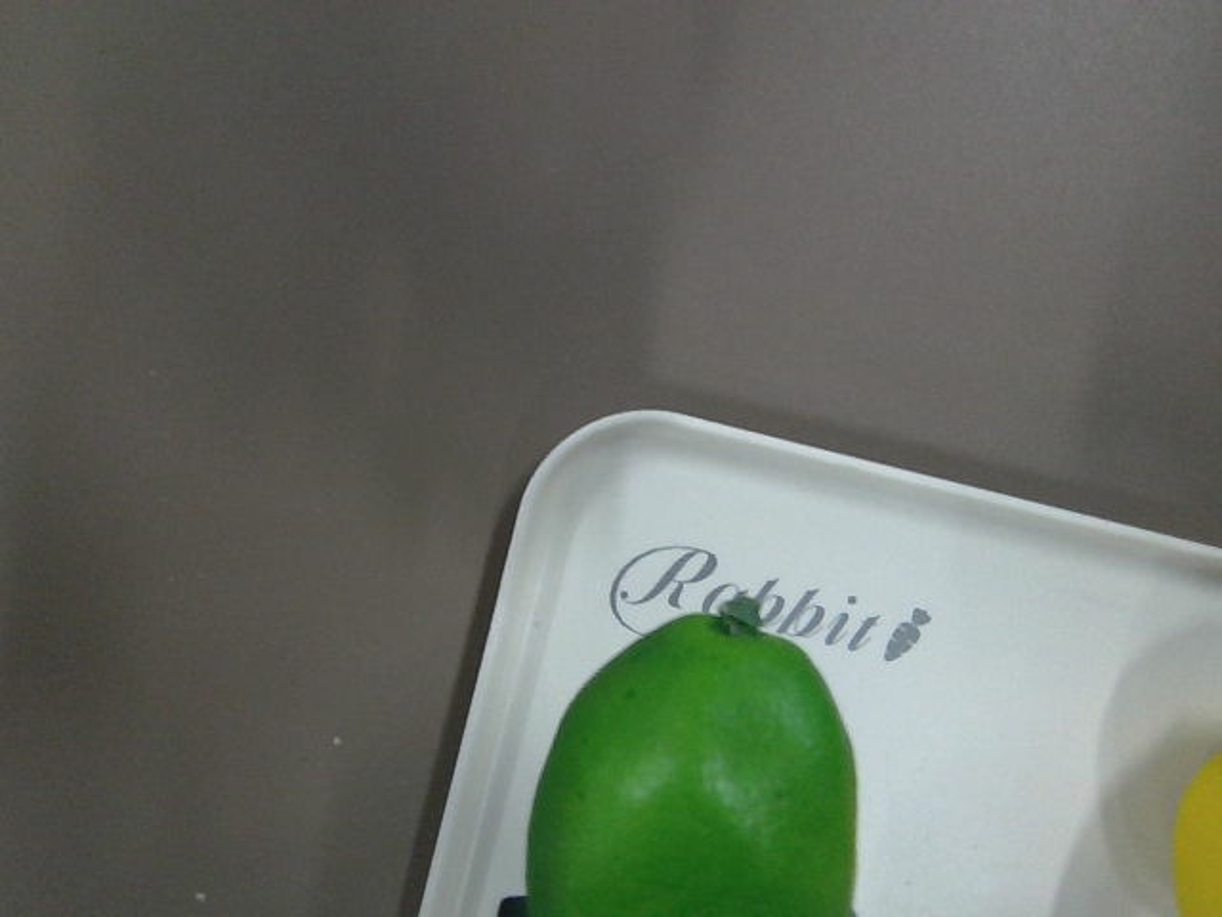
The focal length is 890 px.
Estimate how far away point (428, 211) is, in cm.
23.9
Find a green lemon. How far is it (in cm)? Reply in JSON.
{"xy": [699, 763], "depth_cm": 13.2}
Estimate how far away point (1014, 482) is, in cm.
24.6
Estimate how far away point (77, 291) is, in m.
0.241
